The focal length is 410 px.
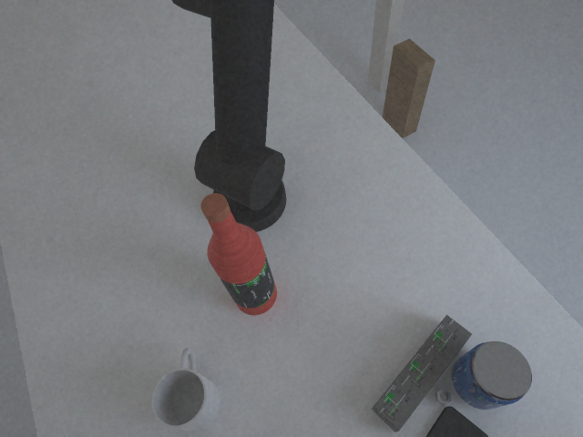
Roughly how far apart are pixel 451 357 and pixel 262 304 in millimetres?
298

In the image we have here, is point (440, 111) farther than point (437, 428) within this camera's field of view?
Yes

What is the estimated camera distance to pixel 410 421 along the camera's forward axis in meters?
0.600

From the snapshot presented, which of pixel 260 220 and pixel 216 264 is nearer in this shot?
pixel 216 264

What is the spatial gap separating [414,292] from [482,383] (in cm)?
19.4

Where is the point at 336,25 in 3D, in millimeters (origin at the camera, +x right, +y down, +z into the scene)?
(262, -1118, 2358)

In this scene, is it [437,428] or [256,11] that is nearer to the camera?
[256,11]

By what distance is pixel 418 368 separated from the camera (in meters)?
0.599

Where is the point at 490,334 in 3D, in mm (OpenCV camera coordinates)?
(320, 186, 652)

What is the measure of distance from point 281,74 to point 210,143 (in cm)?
40.3

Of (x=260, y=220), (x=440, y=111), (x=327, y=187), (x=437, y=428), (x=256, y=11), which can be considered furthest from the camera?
(x=440, y=111)

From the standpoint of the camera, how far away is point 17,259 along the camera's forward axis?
795 millimetres

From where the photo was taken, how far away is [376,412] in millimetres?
596

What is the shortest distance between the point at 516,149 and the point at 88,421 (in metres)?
1.885

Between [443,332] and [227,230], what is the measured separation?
0.373m

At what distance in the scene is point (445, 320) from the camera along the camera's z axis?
0.629m

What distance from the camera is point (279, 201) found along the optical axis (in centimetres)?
77.0

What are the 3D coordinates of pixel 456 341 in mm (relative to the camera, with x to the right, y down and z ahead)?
(249, 186, 613)

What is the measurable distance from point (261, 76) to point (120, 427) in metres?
0.571

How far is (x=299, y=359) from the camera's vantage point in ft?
2.157

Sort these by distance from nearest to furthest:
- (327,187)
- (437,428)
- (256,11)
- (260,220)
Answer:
(256,11)
(437,428)
(260,220)
(327,187)

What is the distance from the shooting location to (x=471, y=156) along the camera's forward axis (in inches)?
71.74

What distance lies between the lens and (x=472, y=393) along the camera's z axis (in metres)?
0.558
